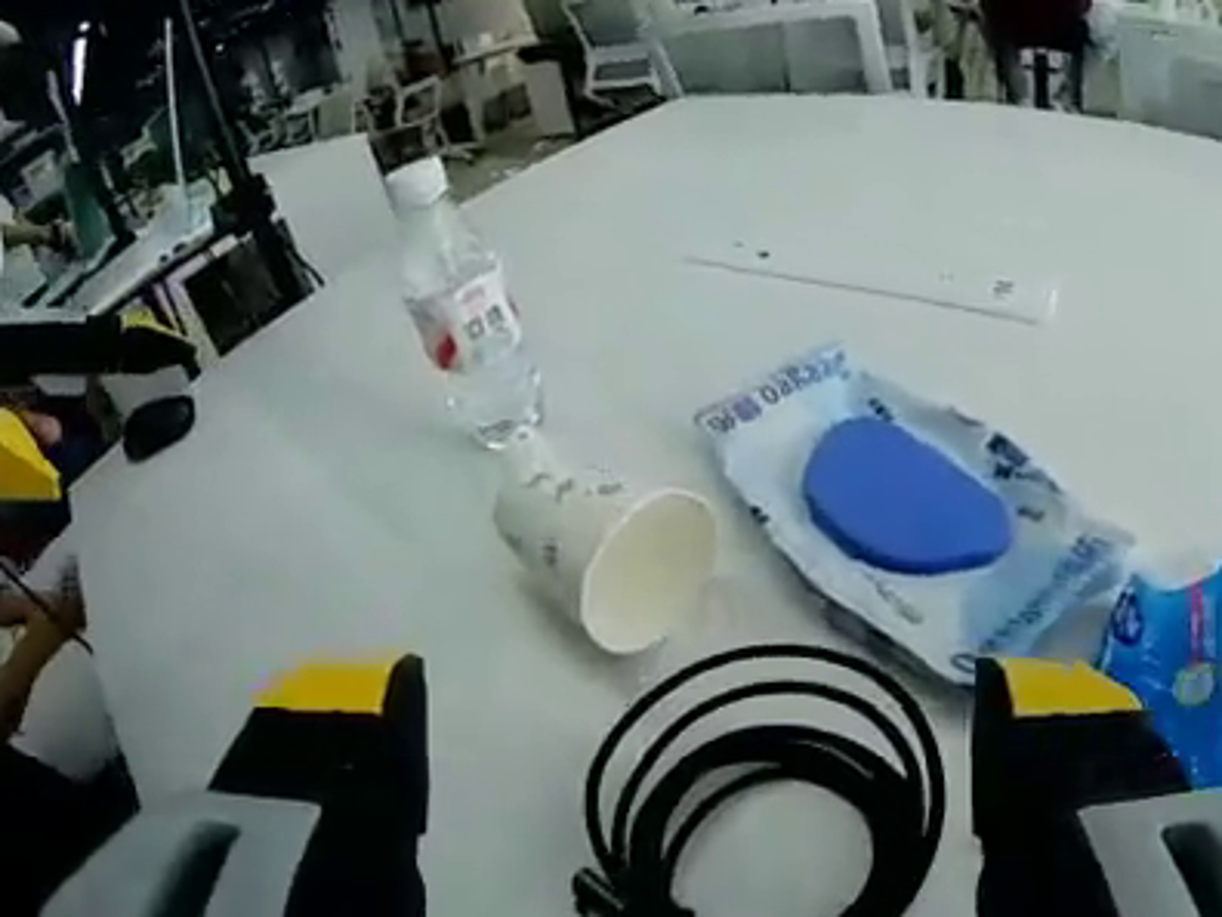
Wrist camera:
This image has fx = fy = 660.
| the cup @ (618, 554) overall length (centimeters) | 10 |
